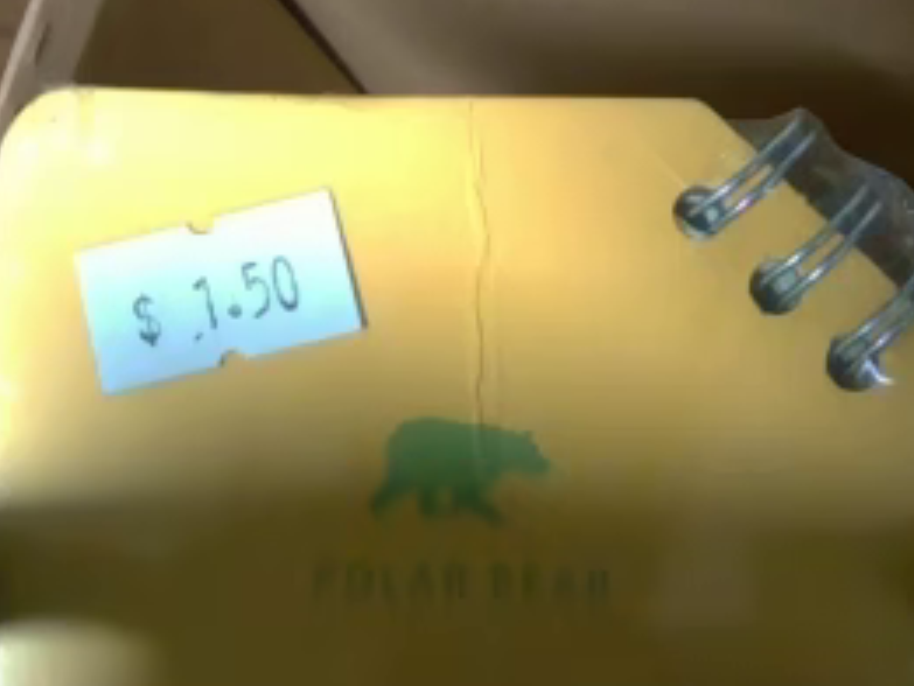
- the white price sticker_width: 0.010m
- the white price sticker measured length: 0.020m
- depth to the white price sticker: 0.088m
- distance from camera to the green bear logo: 0.084m
